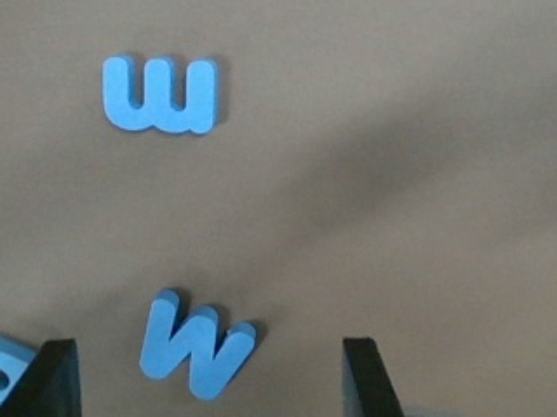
In the gripper's frame, the blue letter located at column 133, row 112 sits relative to its pointing line, up or down, at 0.055 m up.
Moving straight along its axis, the tool tip reaches the level of the blue letter located at column 133, row 112 after 0.062 m.
The lateral shift required before the jaws line up with the blue letter located at column 133, row 112 is 0.028 m left.
